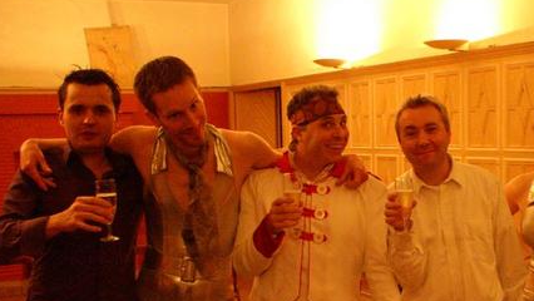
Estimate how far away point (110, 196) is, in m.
2.021
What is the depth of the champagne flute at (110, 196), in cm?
205.0
